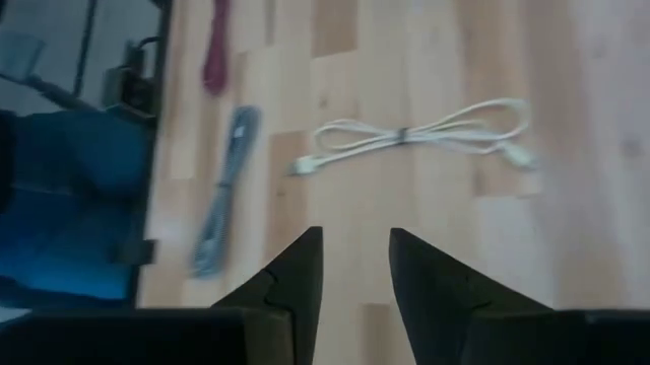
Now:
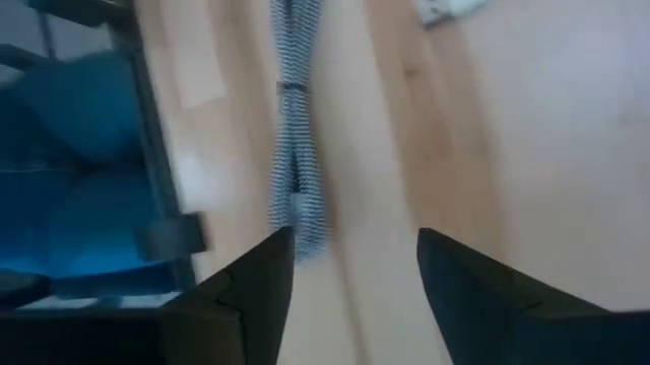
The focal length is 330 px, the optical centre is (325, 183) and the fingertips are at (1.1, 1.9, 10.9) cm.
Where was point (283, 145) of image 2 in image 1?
[211, 214]
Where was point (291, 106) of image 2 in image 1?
[221, 195]
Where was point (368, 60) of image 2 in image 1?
[263, 182]
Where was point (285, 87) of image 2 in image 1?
[221, 185]
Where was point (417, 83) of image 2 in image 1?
[282, 199]
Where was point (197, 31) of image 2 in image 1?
[189, 137]
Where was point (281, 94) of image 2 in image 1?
[219, 188]
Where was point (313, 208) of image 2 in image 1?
[219, 250]
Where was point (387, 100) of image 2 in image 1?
[267, 204]
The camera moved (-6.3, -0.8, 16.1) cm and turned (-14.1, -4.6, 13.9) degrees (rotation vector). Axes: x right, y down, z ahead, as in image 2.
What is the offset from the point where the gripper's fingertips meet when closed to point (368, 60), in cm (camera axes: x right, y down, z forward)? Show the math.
Same point in image 1: (263, 182)
Lens distortion: small
Without the rotation = (263, 182) rotated by (14.1, 4.6, -13.9) degrees = (280, 113)
Shift in x = 280 - 368 = -88 px
Pixels from centre = 280 - 325 = -45 px
Depth = (focal length × move right - pixels from centre × move ahead) / shift = (330 × (-6.3) - (-45) × 16.1) / (-88) = (-2079 - (-724.5)) / (-88) = -1354.5 / (-88) = 15.4 cm
Right of the camera = (x - centre x) × depth / focal length = (368 - 325) × 15.4 / 330 = 2.0 cm
Down from the camera = (y - centre y) × depth / focal length = (60 - 183) × 15.4 / 330 = -5.7 cm
Offset = (right, down, depth) - fingertips = (2.0, -5.7, 15.4) - (1.1, 1.9, 10.9) = (0.9, -7.6, 4.5) cm
Between the fingers? no
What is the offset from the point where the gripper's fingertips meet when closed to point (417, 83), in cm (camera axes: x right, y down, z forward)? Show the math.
Same point in image 1: (282, 199)
Lens distortion: small
Without the rotation = (282, 199) rotated by (14.1, 4.6, -13.9) degrees = (303, 125)
Shift in x = 303 - 417 = -114 px
Pixels from centre = 303 - 325 = -22 px
Depth = (focal length × move right - pixels from centre × move ahead) / shift = (330 × (-6.3) - (-22) × 16.1) / (-114) = (-2079 - (-354.2)) / (-114) = -1724.8 / (-114) = 15.1 cm
Right of the camera = (x - centre x) × depth / focal length = (417 - 325) × 15.1 / 330 = 4.2 cm
Down from the camera = (y - centre y) × depth / focal length = (83 - 183) × 15.1 / 330 = -4.6 cm
Offset = (right, down, depth) - fingertips = (4.2, -4.6, 15.1) - (1.1, 1.9, 10.9) = (3.1, -6.5, 4.2) cm
Between the fingers? no
